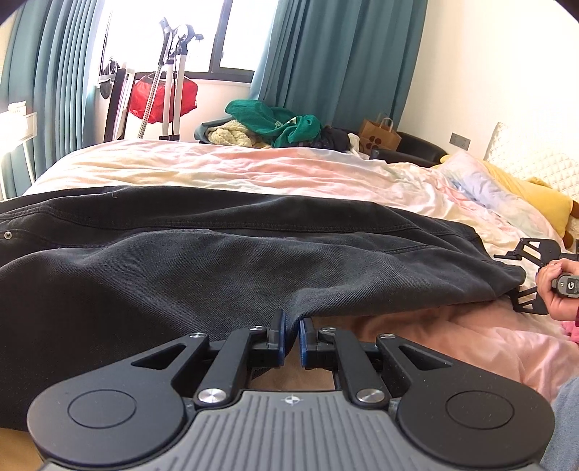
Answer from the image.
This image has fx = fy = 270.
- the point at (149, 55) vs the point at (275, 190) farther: point at (149, 55)
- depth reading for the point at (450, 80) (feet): 5
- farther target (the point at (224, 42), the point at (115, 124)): point at (224, 42)
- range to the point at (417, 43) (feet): 5
